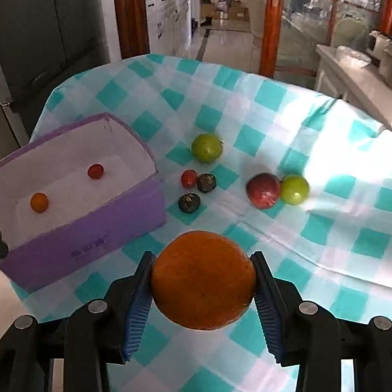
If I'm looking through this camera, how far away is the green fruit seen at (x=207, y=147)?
Roughly 53.2cm.
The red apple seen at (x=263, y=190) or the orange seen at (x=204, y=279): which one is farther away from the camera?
The red apple.
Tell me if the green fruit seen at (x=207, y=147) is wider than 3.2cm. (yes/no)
Yes.
